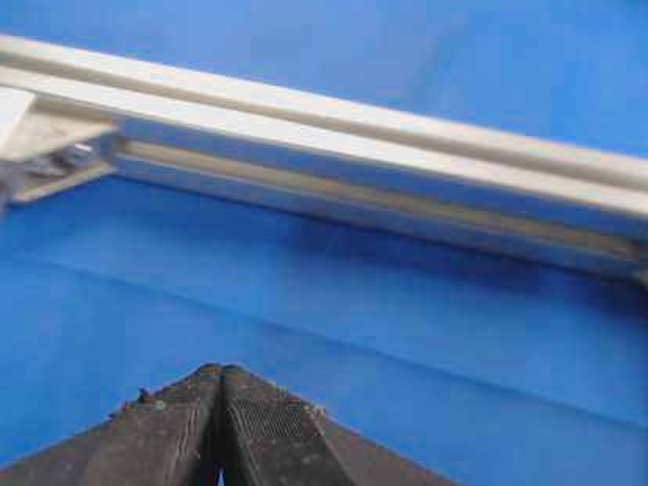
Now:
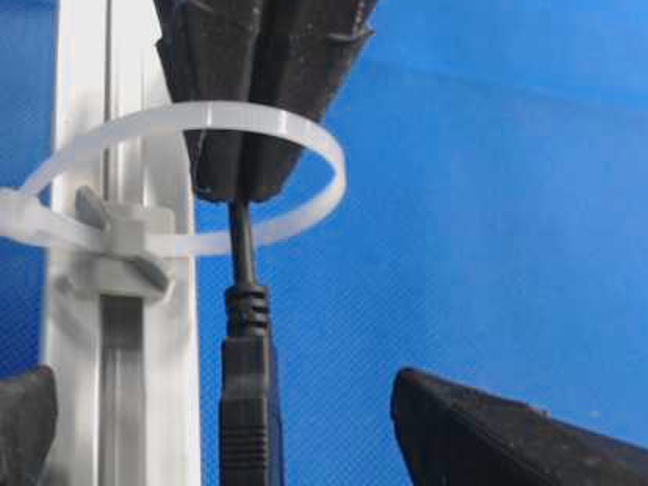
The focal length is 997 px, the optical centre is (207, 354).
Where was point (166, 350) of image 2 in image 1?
out of view
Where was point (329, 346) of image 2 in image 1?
out of view
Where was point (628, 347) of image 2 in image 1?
out of view
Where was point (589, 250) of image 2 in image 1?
out of view
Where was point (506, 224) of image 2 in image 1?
out of view
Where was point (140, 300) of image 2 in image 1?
out of view
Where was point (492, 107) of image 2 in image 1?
out of view
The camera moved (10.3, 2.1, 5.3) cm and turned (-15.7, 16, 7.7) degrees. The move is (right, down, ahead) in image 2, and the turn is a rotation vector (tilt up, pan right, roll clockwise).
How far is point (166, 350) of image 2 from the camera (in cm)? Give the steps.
Match in image 1: out of view, so can't triangulate
Depth ≈ 18.7 cm
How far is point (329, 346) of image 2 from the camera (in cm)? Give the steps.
Match in image 1: out of view, so can't triangulate
Depth ≈ 22.6 cm
